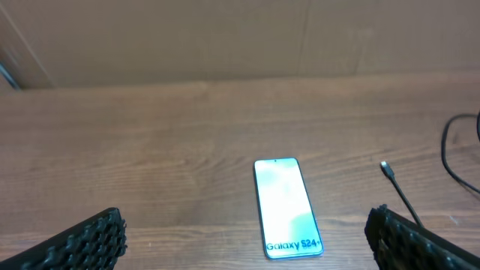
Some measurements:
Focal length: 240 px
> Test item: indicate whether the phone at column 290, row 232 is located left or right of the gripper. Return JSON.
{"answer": "right"}
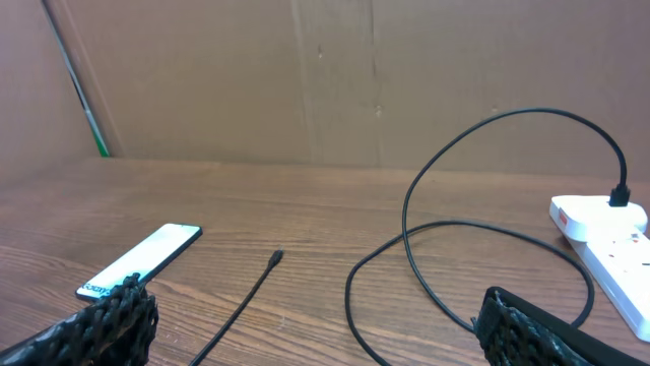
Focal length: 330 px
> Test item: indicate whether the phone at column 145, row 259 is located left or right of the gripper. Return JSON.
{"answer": "left"}
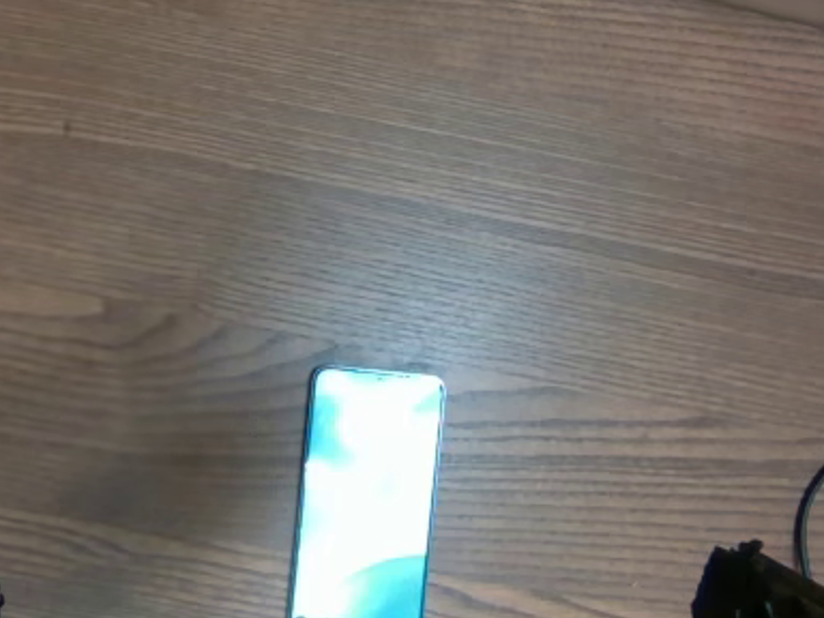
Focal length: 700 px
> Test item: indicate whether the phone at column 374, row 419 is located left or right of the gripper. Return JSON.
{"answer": "right"}
